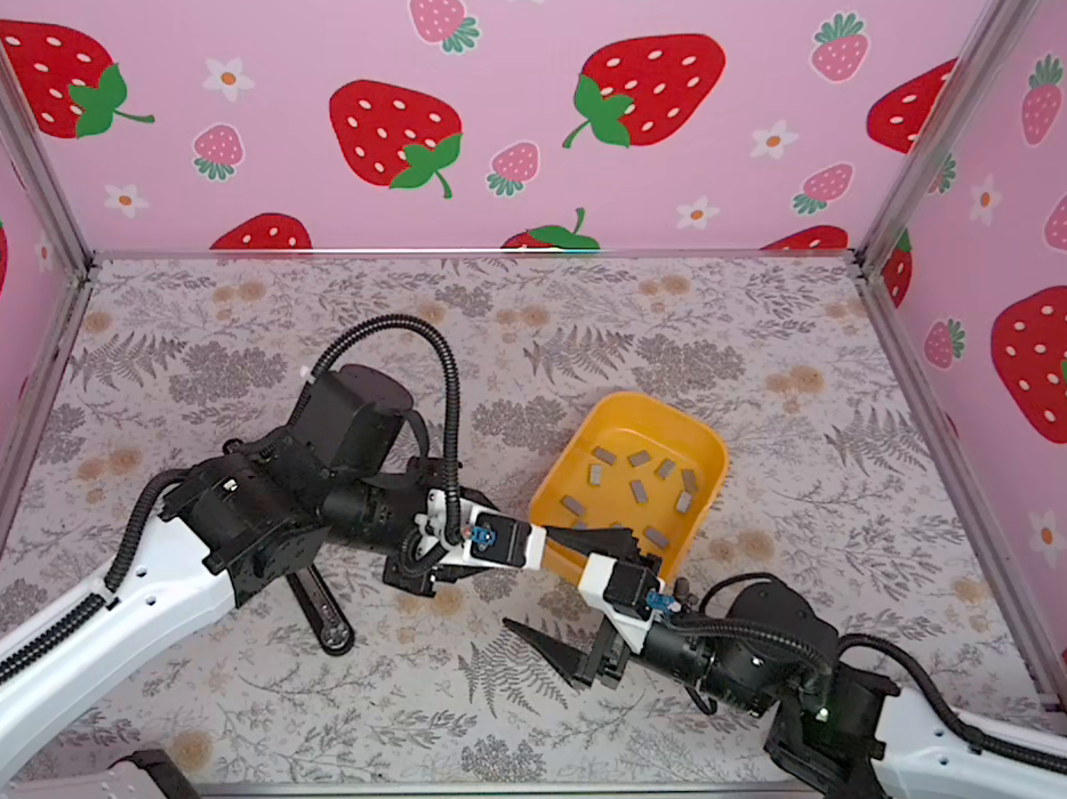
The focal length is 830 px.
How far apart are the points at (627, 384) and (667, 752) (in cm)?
44.7
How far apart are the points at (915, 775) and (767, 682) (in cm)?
10.3
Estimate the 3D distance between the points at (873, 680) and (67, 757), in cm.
72.2
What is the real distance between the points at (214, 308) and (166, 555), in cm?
72.9
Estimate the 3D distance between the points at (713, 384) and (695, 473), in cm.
14.8
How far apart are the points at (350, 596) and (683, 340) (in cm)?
56.6
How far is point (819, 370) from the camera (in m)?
1.110
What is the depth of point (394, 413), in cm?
55.7
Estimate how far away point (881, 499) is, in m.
0.986
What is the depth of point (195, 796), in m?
0.688
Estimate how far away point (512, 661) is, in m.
0.868
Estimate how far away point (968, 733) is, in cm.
54.4
